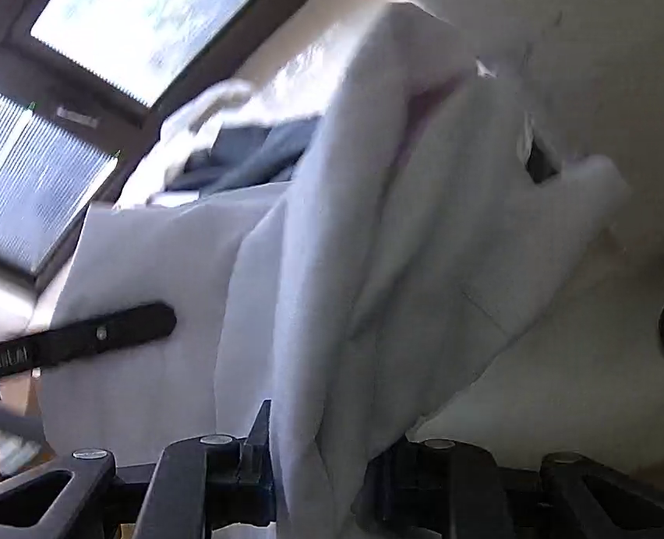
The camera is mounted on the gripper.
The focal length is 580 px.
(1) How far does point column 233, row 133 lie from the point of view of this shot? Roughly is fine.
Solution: 668 mm
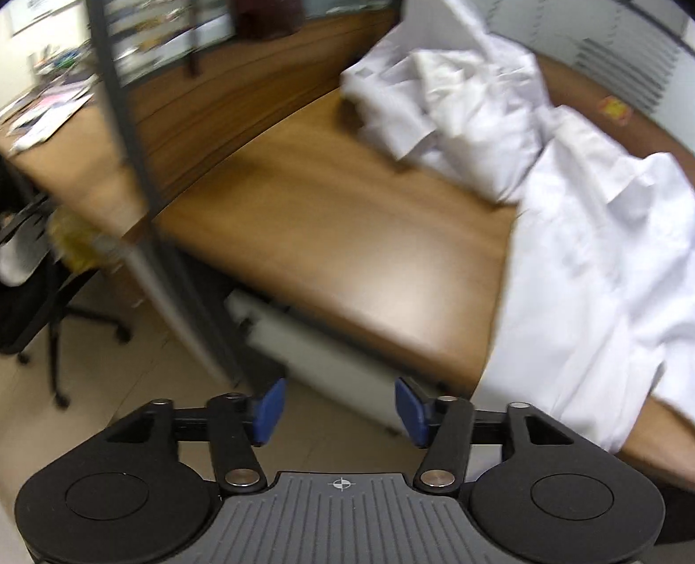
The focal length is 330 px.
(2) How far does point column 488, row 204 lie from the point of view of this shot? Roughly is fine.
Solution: 310 mm
